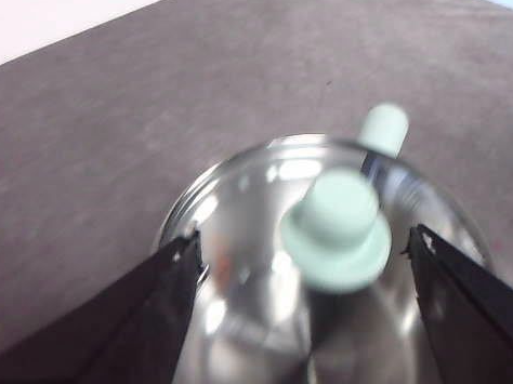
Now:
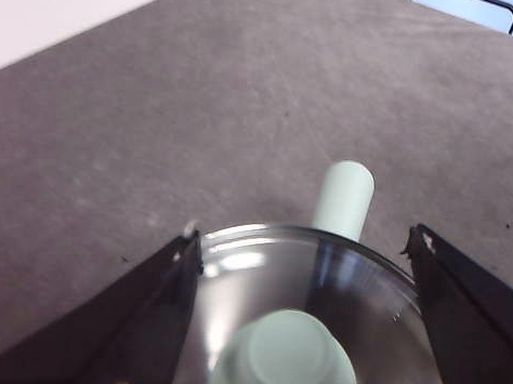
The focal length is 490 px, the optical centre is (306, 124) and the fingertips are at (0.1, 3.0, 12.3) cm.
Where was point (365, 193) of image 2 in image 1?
[401, 129]
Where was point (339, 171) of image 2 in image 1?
[378, 111]
